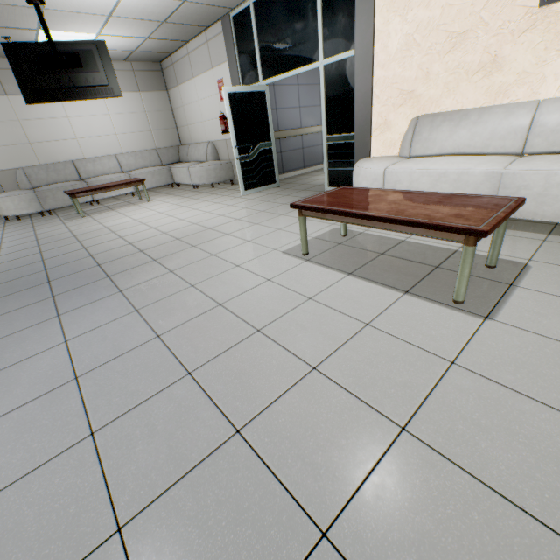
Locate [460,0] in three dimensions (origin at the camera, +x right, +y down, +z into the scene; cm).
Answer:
(195, -302, 303)

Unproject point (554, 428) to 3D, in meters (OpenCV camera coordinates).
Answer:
(1.08, 0.58, 1.10)

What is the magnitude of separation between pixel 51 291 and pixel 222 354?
2.29 metres

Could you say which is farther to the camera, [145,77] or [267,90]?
[145,77]

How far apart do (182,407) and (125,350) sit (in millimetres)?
721

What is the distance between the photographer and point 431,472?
3.33 ft

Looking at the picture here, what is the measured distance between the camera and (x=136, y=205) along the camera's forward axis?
21.9 ft

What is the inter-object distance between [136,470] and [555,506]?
4.88 feet

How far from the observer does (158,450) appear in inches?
47.8

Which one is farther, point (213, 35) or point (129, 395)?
point (213, 35)

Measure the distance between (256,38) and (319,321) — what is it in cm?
599

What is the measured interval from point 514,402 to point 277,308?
138cm

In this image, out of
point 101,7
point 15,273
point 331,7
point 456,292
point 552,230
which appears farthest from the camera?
point 101,7

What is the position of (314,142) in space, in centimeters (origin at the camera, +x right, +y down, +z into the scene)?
(99, -394, 800)

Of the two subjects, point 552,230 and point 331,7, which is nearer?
point 552,230

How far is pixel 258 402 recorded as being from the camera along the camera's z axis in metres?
1.37

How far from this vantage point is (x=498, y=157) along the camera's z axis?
2.89m

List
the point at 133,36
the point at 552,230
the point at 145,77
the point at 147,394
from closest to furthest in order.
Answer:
the point at 147,394
the point at 552,230
the point at 133,36
the point at 145,77

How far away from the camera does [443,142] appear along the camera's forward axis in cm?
341

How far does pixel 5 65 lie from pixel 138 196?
377 cm

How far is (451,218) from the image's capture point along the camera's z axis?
1771 millimetres

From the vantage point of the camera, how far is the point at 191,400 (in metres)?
1.43

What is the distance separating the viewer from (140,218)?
5.34 m
